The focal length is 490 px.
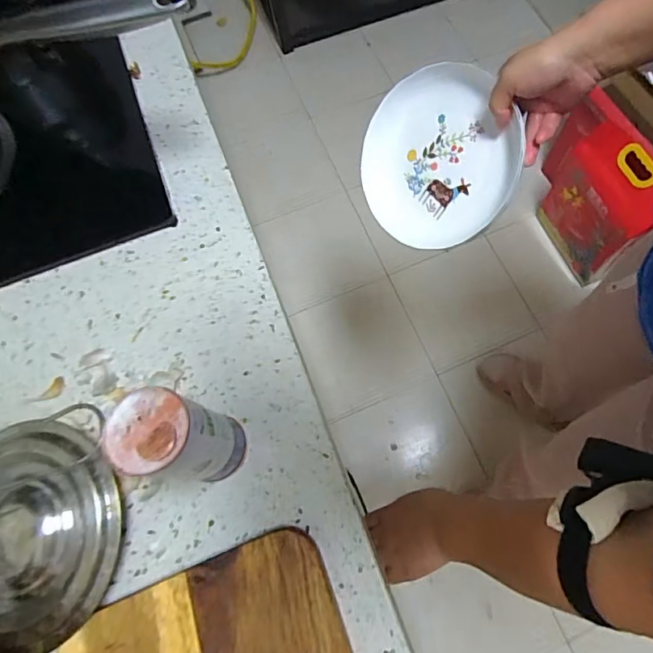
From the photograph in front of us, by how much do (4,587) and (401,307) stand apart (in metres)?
0.95

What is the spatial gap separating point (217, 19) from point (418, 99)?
5.453 ft

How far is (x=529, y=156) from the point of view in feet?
1.39

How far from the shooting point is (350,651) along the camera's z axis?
1.273 ft

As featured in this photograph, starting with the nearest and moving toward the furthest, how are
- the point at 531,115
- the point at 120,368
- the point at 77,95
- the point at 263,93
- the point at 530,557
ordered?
1. the point at 530,557
2. the point at 531,115
3. the point at 120,368
4. the point at 77,95
5. the point at 263,93

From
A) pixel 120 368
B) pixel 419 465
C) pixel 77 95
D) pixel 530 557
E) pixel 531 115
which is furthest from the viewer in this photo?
pixel 419 465

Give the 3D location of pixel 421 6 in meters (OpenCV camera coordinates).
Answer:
(0.344, -1.165, 1.640)

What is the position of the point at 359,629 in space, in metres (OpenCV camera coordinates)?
(0.028, 0.231, 0.404)

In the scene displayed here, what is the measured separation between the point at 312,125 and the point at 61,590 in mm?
1430

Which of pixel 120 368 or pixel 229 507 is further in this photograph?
pixel 120 368

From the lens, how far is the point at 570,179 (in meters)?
1.09

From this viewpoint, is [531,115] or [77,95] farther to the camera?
[77,95]

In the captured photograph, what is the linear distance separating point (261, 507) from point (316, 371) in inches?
31.10

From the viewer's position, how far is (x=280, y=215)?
1.43m

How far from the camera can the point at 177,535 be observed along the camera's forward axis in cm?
44.0

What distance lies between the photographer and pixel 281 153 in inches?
58.93

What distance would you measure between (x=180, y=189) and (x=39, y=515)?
326 mm

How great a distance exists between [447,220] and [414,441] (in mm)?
804

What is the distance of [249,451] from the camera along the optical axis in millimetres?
453

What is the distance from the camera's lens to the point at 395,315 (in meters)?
1.24

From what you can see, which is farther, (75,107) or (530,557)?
(75,107)

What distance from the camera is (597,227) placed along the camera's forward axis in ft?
3.50

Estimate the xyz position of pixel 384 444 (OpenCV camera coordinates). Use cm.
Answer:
(14.4, 27.6, 120.3)
